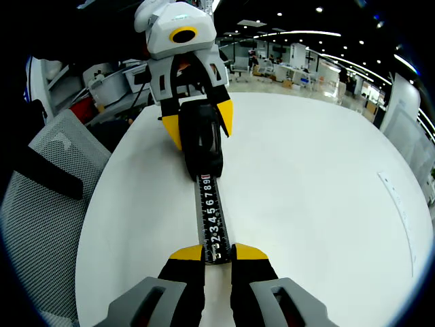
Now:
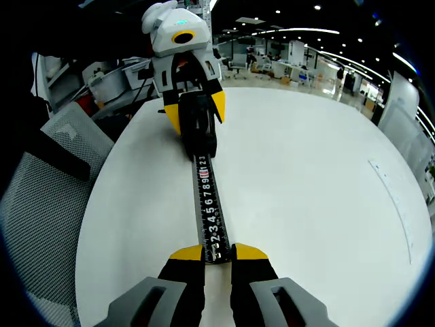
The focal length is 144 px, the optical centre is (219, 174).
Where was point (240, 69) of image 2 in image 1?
[242, 73]
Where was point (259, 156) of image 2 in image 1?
[267, 173]
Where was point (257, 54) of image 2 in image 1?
[259, 57]
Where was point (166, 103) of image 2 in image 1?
[165, 113]
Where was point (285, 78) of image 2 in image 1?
[287, 81]
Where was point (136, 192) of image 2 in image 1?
[134, 213]
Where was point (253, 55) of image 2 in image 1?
[255, 58]
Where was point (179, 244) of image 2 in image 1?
hidden
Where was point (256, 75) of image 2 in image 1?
[258, 79]
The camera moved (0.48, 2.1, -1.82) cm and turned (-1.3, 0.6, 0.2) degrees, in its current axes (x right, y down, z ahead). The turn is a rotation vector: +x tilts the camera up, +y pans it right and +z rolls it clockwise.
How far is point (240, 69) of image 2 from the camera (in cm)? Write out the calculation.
Match in image 1: (242, 73)
Lens distortion: too large to triangulate
Depth ≈ 359.0 cm
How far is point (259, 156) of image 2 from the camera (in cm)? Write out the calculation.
Match in image 1: (267, 173)
Lens distortion: small
Corrected for the turn = (267, 173) rotated by (1.3, -0.6, -0.2) degrees = (265, 170)
Parallax in y = 170 - 156 = 14 px
Pixels from centre = 170 - 174 = -4 px
Depth = (focal length · move down - pixels from centre · move ahead) / parallax = (144 · 2.1 - (-4) · (-1.82)) / 14 = (302.4 - 7.28) / 14 = 295.12 / 14 = 21.1 cm
